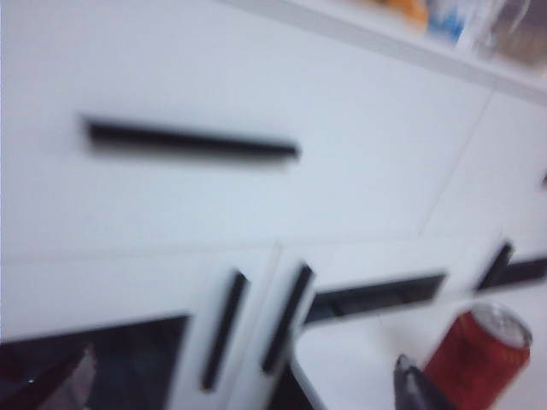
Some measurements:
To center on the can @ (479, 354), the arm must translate right.
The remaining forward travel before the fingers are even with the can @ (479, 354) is 16 centimetres.
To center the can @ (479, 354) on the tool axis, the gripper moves 17 centimetres to the right and 18 centimetres down.
